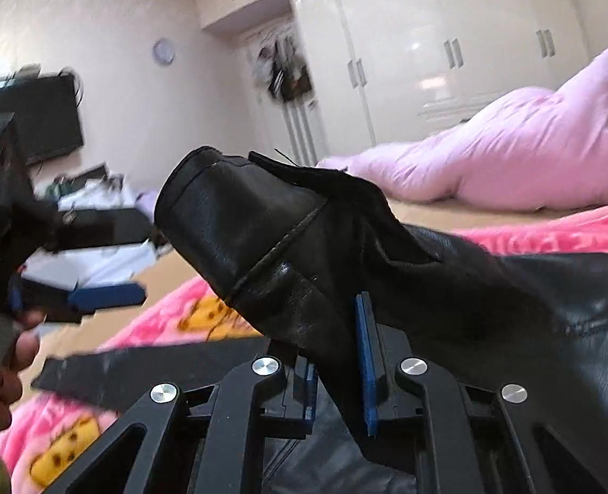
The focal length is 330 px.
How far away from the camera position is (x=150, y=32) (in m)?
2.082

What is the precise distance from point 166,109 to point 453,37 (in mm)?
2335

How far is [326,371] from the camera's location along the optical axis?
95 millimetres

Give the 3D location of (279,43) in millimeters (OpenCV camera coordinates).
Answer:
(-304, -2066, 2901)

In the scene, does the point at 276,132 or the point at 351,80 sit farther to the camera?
the point at 276,132

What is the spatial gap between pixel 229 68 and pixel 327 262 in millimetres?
3572

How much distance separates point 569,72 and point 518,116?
2.113 metres

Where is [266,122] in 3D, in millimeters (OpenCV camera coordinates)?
(-433, -1345, 3399)

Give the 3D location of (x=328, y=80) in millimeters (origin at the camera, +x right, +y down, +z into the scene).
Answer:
(182, -1359, 2443)

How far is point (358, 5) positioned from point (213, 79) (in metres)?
1.555

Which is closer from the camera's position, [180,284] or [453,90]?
[180,284]

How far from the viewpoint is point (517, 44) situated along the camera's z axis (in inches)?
68.24

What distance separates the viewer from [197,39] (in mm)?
2591

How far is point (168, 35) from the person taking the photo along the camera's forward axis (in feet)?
7.435

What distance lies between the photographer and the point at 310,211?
116 millimetres

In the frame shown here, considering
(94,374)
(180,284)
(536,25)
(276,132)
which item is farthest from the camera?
(276,132)

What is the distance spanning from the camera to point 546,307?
0.523ft

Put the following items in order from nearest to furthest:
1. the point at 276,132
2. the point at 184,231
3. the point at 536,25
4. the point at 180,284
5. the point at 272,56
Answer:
the point at 184,231 → the point at 180,284 → the point at 536,25 → the point at 272,56 → the point at 276,132

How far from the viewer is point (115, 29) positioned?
5.809 feet

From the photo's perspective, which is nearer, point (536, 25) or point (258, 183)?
point (258, 183)

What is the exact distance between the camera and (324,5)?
217.4 cm

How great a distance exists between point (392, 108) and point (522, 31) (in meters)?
1.275

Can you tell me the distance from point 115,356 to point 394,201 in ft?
2.921
